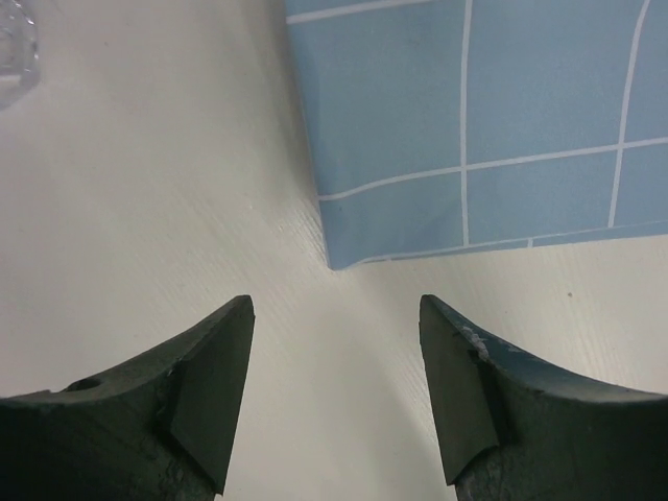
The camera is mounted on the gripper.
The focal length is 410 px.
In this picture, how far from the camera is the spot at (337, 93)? 7.9 inches
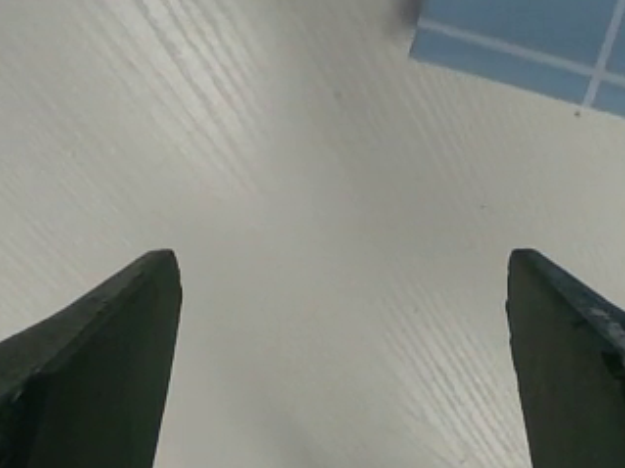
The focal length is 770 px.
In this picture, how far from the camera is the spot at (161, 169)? 11.6 inches
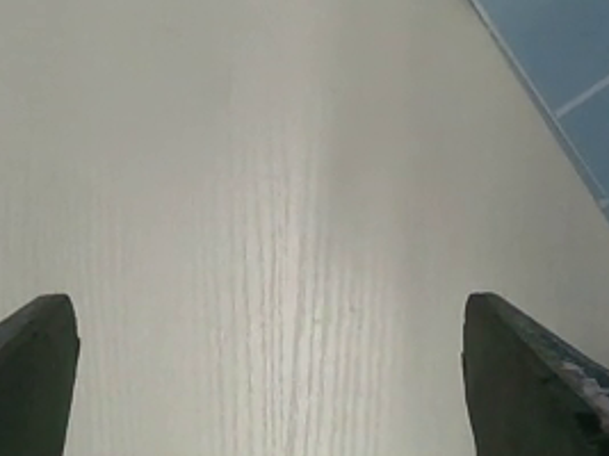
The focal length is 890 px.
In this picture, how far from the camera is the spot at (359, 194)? 14.3 inches
